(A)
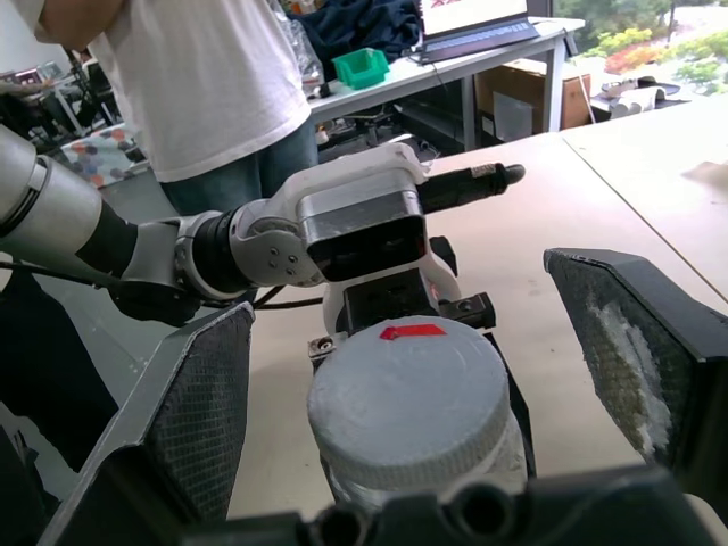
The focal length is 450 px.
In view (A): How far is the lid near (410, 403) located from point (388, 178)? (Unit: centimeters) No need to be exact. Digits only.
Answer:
10
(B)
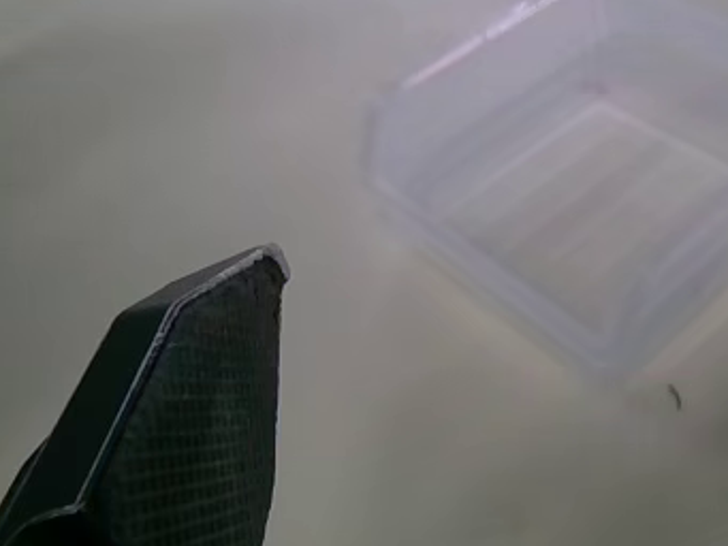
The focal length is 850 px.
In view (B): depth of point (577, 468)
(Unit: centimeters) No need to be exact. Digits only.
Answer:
18
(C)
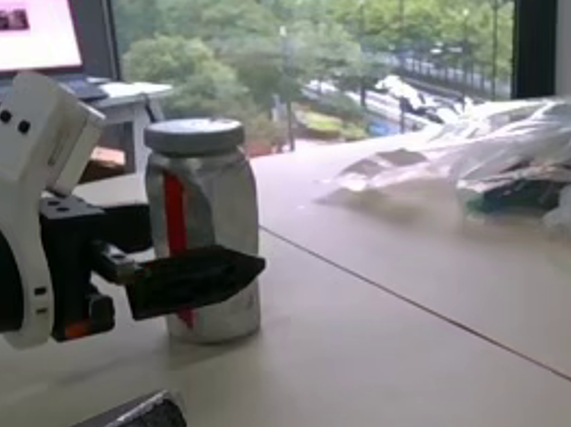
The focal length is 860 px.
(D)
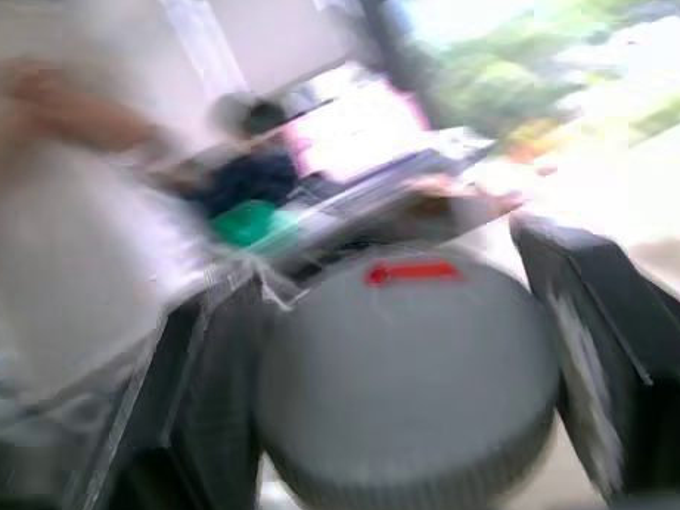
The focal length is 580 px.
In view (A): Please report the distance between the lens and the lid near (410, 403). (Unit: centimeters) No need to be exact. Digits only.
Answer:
9
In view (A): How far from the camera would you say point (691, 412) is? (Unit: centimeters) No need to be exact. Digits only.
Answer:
6
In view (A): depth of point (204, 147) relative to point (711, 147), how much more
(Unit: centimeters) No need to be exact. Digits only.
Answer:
37
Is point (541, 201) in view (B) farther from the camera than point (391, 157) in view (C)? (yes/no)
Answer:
No
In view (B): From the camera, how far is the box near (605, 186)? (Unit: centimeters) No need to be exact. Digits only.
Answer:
24
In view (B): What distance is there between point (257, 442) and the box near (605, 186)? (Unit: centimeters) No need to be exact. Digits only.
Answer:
18
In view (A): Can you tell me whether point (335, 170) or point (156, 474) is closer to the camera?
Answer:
point (156, 474)
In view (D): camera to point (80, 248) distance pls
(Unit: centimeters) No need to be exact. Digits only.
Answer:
97
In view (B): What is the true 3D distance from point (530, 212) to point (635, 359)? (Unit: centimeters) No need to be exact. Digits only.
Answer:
6
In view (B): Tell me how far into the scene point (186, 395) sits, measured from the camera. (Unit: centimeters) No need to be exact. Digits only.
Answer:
8
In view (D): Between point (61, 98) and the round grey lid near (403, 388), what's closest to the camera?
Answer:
round grey lid near (403, 388)
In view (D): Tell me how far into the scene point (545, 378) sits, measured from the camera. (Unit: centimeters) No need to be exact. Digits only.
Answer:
8
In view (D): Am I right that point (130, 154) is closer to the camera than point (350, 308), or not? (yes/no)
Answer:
No
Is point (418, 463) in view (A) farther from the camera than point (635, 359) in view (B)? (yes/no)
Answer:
No
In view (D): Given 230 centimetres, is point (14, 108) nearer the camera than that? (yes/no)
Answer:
Yes
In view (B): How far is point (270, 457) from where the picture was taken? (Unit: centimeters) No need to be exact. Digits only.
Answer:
9
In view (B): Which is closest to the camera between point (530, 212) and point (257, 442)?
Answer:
point (257, 442)
